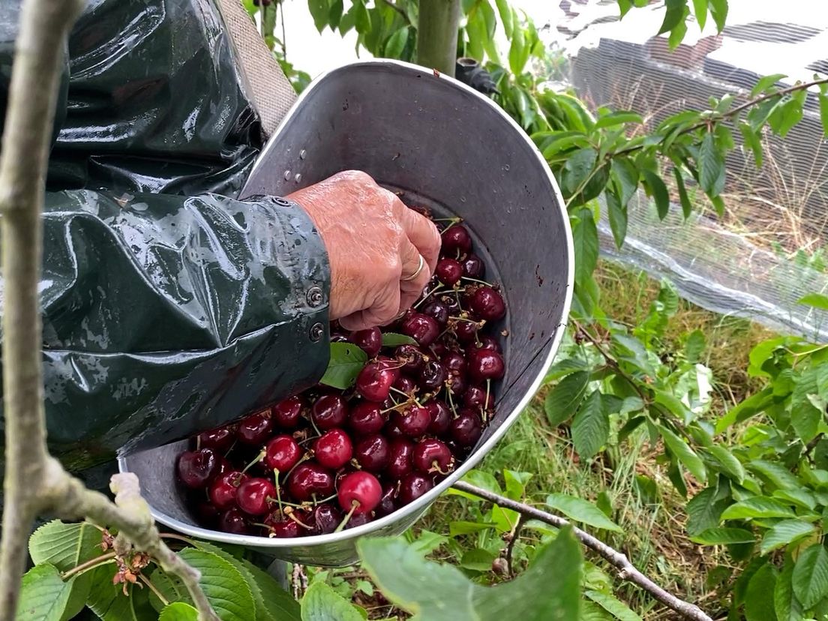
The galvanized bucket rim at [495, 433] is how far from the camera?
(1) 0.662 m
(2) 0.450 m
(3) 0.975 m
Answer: 1
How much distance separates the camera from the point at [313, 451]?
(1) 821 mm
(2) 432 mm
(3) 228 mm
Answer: 1
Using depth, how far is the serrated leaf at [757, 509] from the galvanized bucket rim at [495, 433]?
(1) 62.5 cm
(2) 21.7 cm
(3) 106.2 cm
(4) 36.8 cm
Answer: 4
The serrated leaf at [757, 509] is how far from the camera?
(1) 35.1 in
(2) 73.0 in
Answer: 1
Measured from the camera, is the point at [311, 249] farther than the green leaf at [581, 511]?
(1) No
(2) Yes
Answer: 1
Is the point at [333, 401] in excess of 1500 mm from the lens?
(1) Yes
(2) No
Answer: 2
